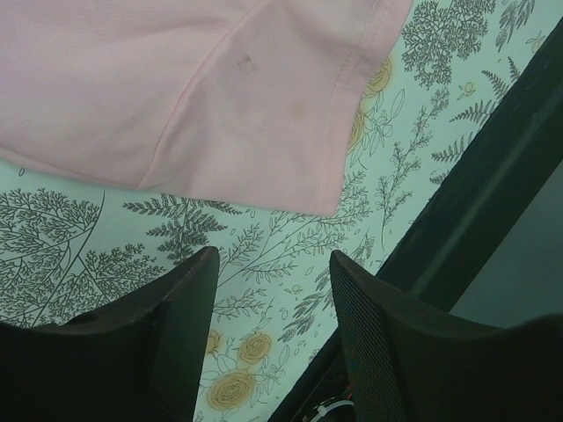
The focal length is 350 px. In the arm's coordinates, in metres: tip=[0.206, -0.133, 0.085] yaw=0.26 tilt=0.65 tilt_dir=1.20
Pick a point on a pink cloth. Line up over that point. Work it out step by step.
Pink cloth: at (220, 100)
Where the gripper would land: (223, 204)
Error right in the image ≈ 0.000 m
Error up in the image ≈ 0.061 m
Image right, in the arm's axes = (cos(yaw), sin(yaw)) = (cos(0.26), sin(0.26)) = (0.966, 0.257)
Image up, in the arm's axes = (-sin(yaw), cos(yaw)) = (-0.257, 0.966)
Move = error right × image right + error up × image up = 0.000 × (0.966, 0.257) + 0.061 × (-0.257, 0.966) = (-0.016, 0.059) m
Goal = tip + move = (0.206, -0.133) + (-0.016, 0.059) = (0.190, -0.074) m
Length of the move = √((-0.016)² + 0.059²) = 0.061 m
Lined up already (within 0.02 m)? 0.061 ≥ 0.02, so no
